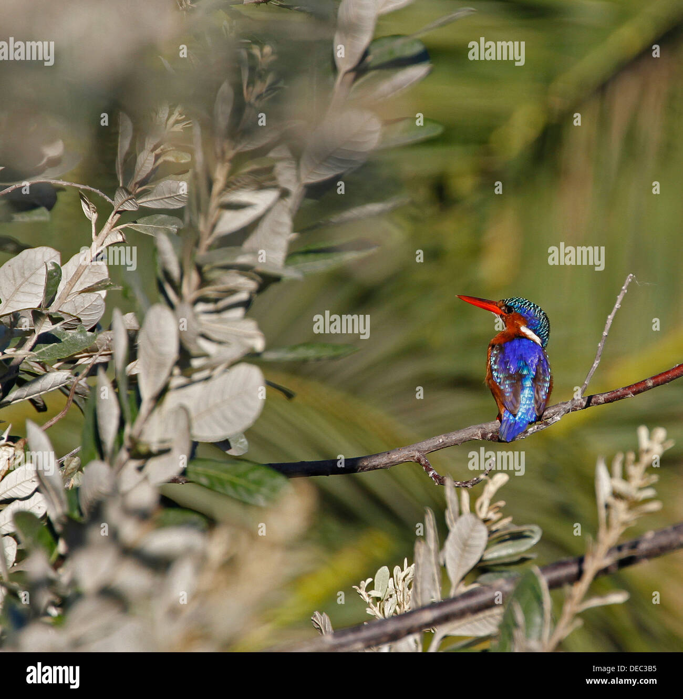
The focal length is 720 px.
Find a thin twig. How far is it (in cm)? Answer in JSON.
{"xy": [607, 331], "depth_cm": 50.8}
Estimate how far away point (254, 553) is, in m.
0.34
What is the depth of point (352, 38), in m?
0.34
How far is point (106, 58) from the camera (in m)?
0.45
